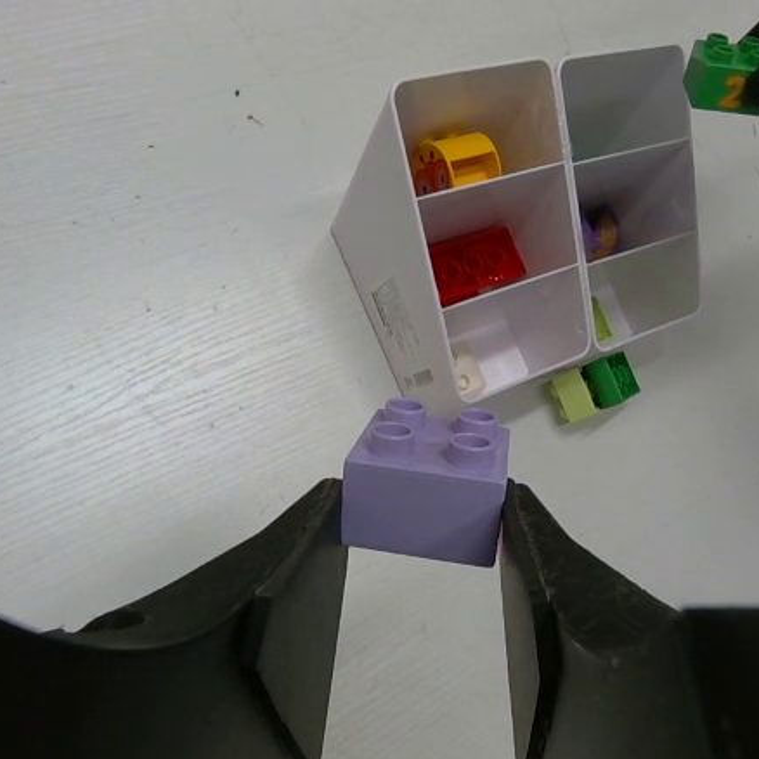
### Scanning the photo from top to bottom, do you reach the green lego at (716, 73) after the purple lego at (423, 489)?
no

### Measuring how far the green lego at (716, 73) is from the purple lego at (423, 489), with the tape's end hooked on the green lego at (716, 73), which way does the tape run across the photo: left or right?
left

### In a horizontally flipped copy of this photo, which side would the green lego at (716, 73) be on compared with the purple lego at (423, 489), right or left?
left

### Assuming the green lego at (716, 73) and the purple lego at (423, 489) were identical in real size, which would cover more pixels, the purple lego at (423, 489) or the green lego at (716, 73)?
the purple lego

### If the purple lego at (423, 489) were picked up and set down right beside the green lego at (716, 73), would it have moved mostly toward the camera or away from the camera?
away from the camera

